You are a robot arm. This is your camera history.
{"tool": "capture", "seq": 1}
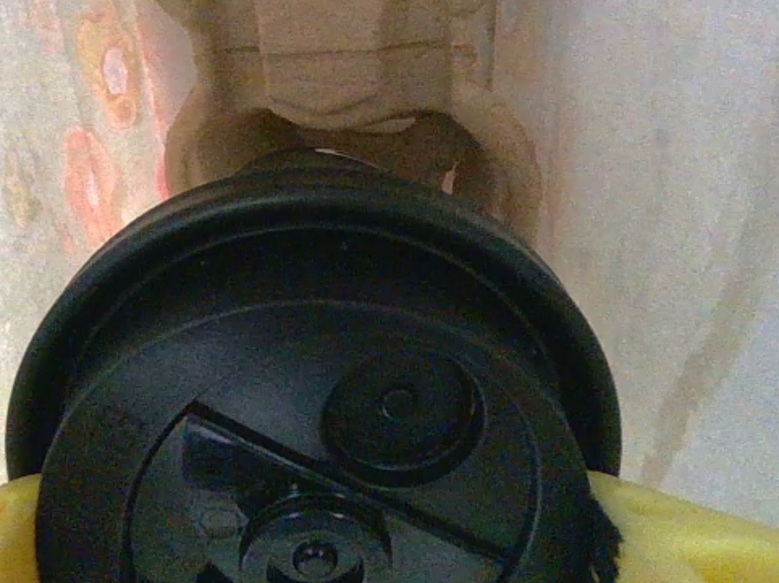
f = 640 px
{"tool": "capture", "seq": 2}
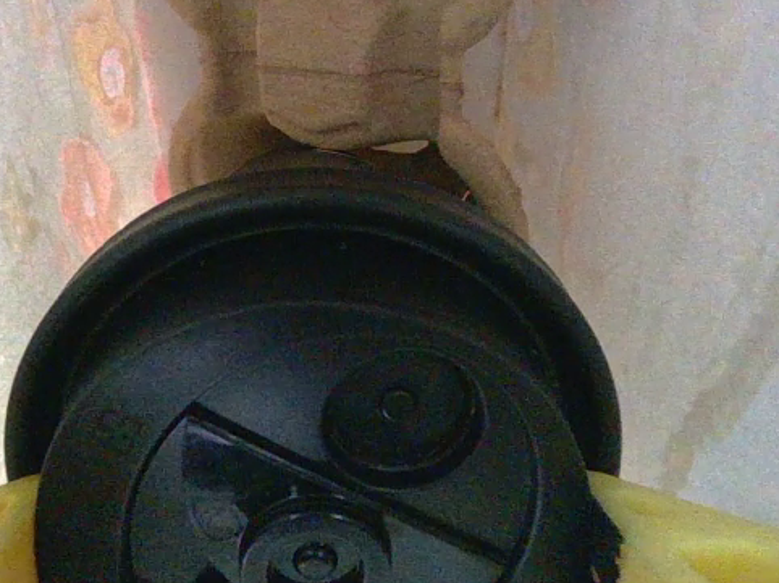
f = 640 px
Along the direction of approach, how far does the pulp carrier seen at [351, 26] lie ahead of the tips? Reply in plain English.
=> I'd say 5.2 centimetres.
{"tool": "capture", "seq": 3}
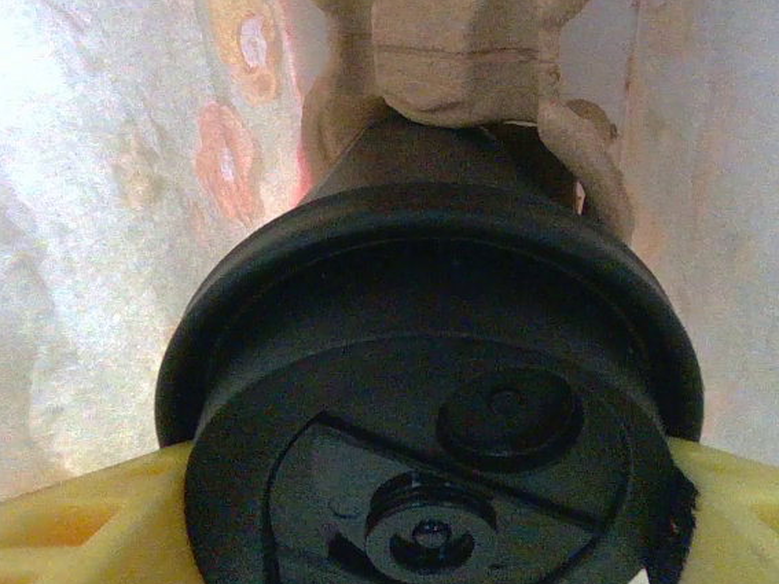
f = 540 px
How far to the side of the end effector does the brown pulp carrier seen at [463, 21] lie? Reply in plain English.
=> About 0.7 centimetres right.
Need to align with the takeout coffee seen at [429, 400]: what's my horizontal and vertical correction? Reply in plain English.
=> The offset is 0.1 centimetres left and 2.6 centimetres up.
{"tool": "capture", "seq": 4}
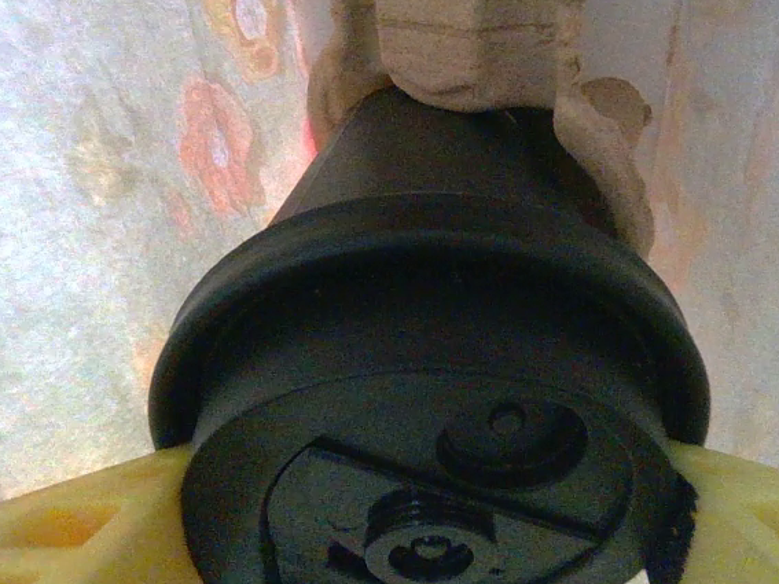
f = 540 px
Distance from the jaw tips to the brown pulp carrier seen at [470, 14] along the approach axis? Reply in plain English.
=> 5.5 centimetres more.
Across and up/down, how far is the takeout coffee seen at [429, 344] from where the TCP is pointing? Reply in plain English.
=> The offset is 0.1 centimetres left and 3.6 centimetres up.
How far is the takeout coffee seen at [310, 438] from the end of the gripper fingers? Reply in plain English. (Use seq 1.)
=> roughly 1.8 centimetres
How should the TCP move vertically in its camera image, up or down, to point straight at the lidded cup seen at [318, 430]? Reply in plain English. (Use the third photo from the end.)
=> Move the hand up.
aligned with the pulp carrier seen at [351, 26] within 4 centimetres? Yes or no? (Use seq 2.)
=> no
